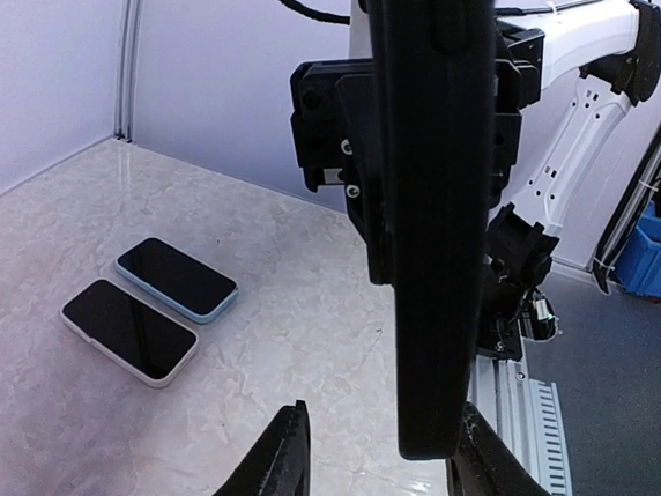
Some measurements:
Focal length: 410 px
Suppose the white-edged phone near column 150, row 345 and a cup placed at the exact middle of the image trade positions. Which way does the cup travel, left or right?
left

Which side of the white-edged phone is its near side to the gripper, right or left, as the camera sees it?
right

